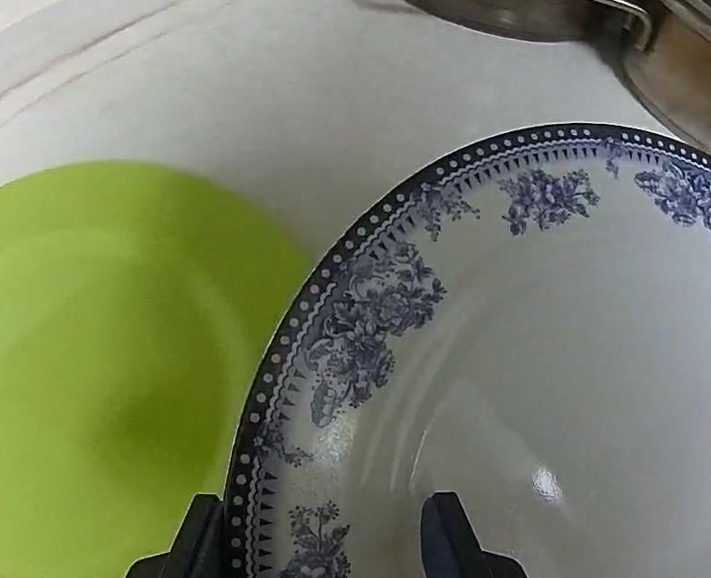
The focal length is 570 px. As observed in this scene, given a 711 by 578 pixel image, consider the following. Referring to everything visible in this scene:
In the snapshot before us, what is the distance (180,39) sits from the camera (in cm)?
30.5

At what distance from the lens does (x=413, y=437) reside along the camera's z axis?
122 mm

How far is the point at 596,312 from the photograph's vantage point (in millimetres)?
144

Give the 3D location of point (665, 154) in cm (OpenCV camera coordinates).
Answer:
(9.1, -4.2, 14.8)

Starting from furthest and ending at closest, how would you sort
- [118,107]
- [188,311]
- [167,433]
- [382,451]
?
[118,107] > [188,311] > [167,433] > [382,451]

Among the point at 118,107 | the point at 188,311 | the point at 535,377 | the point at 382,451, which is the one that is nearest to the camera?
the point at 382,451

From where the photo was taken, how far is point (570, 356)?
0.141 meters

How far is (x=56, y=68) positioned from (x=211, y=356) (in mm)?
225

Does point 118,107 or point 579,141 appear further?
point 118,107

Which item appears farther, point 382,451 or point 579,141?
point 579,141

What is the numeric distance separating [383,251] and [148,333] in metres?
0.106

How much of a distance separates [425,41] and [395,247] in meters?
0.237

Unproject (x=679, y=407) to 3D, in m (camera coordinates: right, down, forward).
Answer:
(0.095, 0.031, 0.145)

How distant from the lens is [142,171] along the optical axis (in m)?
0.217

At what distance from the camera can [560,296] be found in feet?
0.468

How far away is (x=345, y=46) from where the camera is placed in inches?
12.13

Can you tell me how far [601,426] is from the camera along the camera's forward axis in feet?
0.455

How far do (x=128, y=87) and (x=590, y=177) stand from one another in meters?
0.240

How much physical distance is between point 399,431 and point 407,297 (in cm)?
3.0

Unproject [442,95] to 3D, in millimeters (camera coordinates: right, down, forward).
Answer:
(46, -103, 287)

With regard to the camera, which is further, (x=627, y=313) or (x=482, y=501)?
(x=627, y=313)

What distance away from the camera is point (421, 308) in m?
0.130

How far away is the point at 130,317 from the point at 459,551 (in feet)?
0.491
